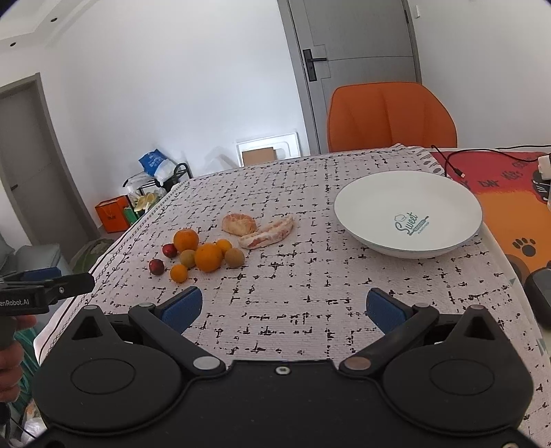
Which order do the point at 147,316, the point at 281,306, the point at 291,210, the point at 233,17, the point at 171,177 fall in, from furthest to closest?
the point at 171,177
the point at 233,17
the point at 291,210
the point at 281,306
the point at 147,316

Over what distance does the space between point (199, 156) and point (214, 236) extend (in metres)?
1.75

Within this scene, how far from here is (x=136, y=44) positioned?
142.6cm

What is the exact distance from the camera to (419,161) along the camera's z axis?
1.590ft

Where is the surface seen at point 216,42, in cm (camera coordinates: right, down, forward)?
(-47.4, -131.1, 143.2)

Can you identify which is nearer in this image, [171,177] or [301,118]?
[301,118]

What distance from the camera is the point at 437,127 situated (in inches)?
28.33

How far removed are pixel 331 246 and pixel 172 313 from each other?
0.833ft

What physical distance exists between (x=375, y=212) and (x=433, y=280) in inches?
5.63

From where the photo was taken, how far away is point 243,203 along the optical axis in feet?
1.55

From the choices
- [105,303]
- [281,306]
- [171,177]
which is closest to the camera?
[281,306]

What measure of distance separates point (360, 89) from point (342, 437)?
0.95m

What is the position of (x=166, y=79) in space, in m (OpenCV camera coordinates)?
(-0.911, -1.154, 1.606)

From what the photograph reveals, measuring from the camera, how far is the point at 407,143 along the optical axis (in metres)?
0.80

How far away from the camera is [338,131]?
0.76 m

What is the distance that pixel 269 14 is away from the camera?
50.83 inches

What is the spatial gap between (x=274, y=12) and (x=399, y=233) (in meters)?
1.75

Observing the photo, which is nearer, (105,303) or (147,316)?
(147,316)

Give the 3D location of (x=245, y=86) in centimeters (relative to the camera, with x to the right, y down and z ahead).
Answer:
(-26.8, -99.5, 161.1)

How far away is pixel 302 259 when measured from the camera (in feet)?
1.04

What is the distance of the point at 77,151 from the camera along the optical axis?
6.535 ft

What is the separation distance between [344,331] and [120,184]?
2.63 metres

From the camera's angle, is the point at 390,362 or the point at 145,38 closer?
the point at 390,362
